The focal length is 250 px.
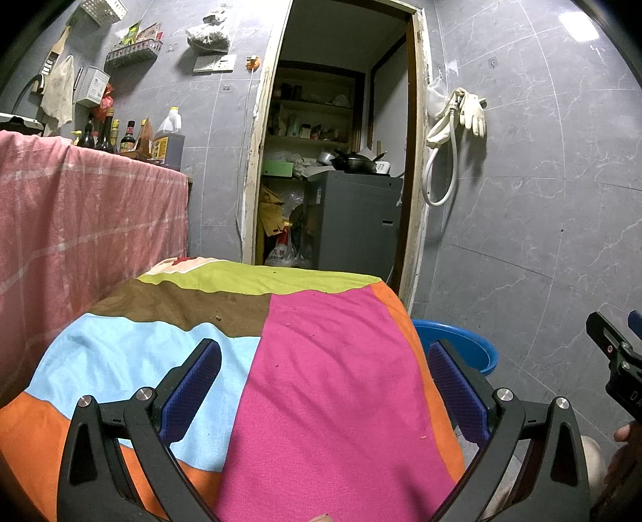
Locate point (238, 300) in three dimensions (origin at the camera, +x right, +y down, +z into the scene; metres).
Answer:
(-0.128, 0.046, 0.359)

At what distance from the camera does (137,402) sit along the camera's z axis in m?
0.056

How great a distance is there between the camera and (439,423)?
17.2 cm

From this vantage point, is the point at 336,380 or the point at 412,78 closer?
the point at 336,380

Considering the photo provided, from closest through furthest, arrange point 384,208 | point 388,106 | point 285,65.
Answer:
1. point 384,208
2. point 388,106
3. point 285,65

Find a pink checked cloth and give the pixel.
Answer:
[80,217]

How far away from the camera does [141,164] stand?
1.282 feet

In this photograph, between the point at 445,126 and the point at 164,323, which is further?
the point at 445,126

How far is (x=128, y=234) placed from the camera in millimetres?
384

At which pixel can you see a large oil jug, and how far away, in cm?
[169,139], 58.5 cm

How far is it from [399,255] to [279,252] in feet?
3.178

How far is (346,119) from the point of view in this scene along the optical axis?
201.6cm

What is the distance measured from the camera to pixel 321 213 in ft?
4.301

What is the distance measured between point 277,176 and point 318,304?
70.55 inches

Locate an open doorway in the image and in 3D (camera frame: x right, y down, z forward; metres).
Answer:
[337, 133], at (0.142, -1.277, 2.034)

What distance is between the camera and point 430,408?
192 mm

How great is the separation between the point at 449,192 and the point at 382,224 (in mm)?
527

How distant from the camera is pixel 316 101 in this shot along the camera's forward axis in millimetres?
1880

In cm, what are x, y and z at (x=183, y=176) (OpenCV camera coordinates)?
(-44.9, -30.2, 66.2)

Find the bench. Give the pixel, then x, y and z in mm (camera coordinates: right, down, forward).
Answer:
[321, 361], at (-1, 90, 231)

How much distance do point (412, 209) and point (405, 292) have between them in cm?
38.6

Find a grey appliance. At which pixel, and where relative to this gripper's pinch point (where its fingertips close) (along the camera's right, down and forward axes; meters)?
(353, 221), offset (0.174, -0.307, 1.210)
